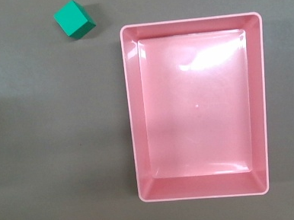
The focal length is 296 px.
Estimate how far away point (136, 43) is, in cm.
59.2
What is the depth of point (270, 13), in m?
0.578
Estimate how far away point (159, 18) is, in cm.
59.3
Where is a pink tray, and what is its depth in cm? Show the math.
Position in the image: (194, 190)
Endpoints: (190, 20), (204, 197)
Size in pixels = √((204 − 190)² + (197 − 20)²) = 178 px
Actual size ≈ 32.4 cm
Depth = focal length × actual size ÷ size in pixels = 296 × 32.4 ÷ 178 = 53.9 cm
